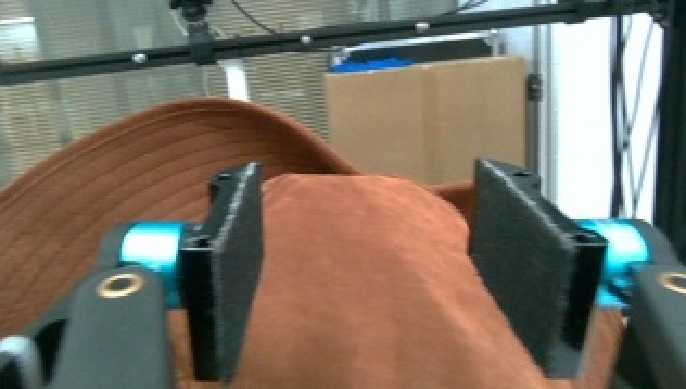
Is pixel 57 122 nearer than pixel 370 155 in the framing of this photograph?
No

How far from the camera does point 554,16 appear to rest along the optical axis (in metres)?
1.04

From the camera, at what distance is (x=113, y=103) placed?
7.064ft

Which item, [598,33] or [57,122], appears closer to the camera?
[598,33]

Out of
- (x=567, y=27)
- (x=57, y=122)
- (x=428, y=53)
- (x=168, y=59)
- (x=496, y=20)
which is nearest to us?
(x=168, y=59)

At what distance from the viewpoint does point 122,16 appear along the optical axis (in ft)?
6.83

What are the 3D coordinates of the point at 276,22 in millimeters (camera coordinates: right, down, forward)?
(-321, -828, 2238)

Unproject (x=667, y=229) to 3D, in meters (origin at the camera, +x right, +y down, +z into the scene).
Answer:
(0.814, 0.086, 1.224)

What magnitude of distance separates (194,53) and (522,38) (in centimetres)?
135.5

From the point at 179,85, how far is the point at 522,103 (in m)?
1.50

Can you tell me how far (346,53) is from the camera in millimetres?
1844

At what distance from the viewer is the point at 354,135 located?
5.748ft

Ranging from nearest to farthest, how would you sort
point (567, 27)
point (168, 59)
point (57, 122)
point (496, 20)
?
point (168, 59), point (496, 20), point (567, 27), point (57, 122)

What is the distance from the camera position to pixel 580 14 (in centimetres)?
103.5

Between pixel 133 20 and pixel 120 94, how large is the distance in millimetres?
345

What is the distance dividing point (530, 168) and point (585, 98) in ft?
1.04

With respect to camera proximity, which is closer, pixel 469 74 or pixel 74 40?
pixel 469 74

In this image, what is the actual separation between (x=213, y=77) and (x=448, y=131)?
108.8cm

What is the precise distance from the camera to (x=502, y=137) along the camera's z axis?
5.905 ft

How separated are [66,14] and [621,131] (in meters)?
2.21

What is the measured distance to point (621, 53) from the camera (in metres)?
1.02

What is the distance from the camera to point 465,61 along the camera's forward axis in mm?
1734

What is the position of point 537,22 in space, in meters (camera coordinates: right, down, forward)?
(0.428, -0.380, 1.051)
